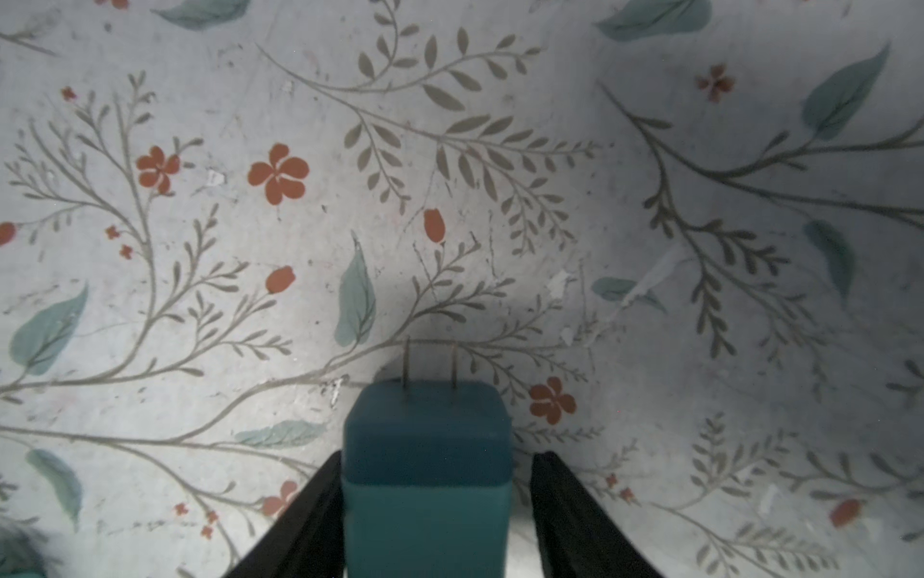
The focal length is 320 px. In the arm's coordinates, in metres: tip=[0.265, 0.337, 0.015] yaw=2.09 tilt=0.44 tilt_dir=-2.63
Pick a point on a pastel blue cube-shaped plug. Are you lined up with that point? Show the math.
Pastel blue cube-shaped plug: pixel (396, 488)
Where the gripper would land: (452, 469)
Offset right in the image ≈ -0.012 m
Offset up in the image ≈ 0.009 m, ignoring height (the point only appears below the landing spot because of the viewpoint)
Image right, in the arm's axes = (cos(yaw), sin(yaw)) = (cos(2.09), sin(2.09)) = (-0.496, 0.868)
Image up, in the arm's axes = (-sin(yaw), cos(yaw)) = (-0.868, -0.496)
Move = offset right × image right + offset up × image up = -0.012 × (-0.496, 0.868) + 0.009 × (-0.868, -0.496) = (-0.002, -0.015) m
Target = tip + move = (0.265, 0.337) + (-0.002, -0.015) = (0.263, 0.322) m
Length of the move = √((-0.002)² + (-0.015)²) = 0.015 m
Lined up (within 0.02 m)? 0.015 < 0.02, so yes
